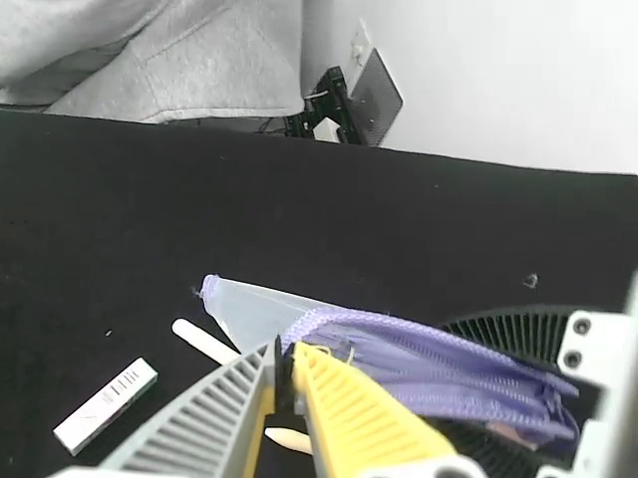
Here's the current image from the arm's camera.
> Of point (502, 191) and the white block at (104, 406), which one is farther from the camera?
point (502, 191)
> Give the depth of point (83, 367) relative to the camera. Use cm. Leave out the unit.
28.8
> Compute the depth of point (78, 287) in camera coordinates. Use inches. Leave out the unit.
12.3
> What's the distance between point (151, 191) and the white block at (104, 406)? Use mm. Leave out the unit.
172
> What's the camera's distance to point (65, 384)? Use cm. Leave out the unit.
27.9
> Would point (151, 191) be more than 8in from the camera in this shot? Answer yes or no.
yes
